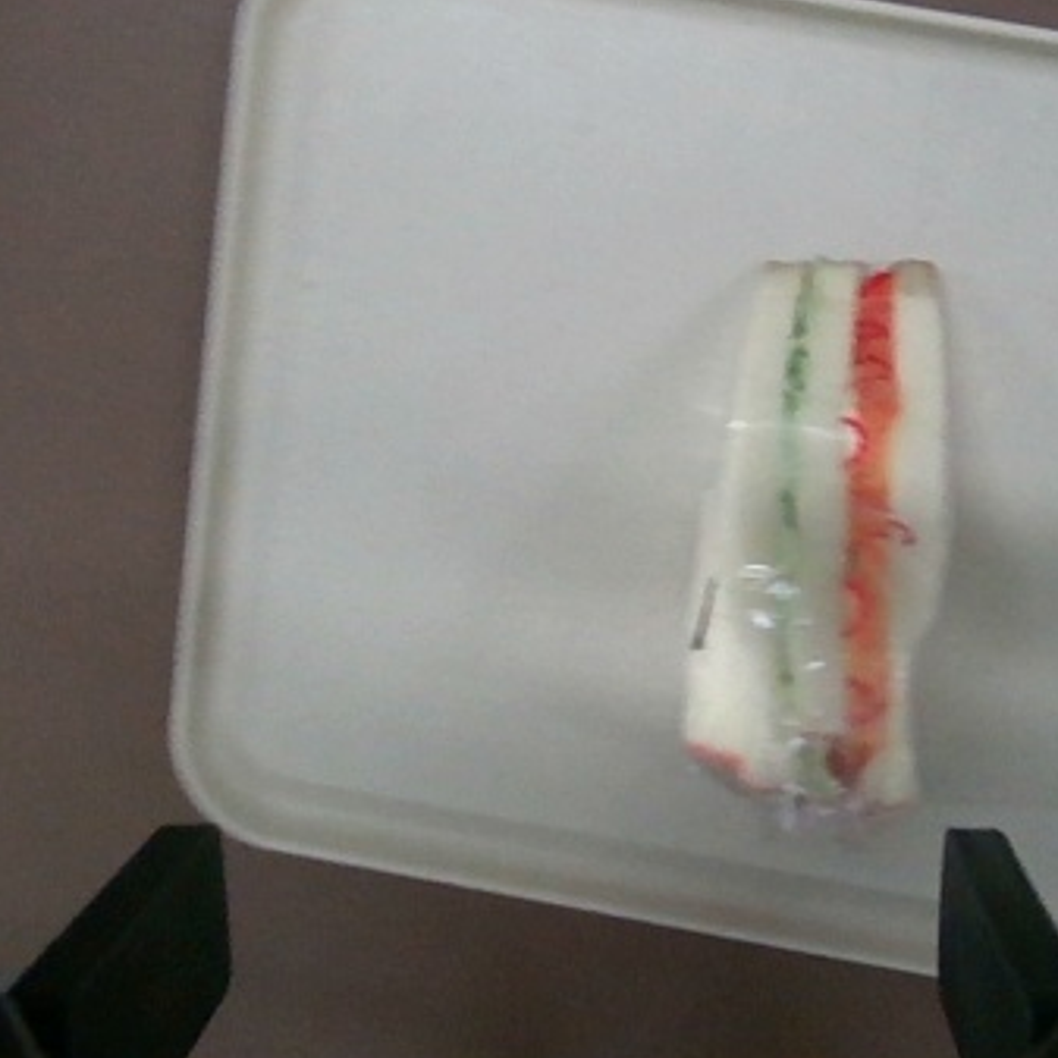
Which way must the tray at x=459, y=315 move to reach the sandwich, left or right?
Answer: Right
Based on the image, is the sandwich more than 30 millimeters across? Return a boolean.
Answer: True
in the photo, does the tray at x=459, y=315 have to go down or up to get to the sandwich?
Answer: Down
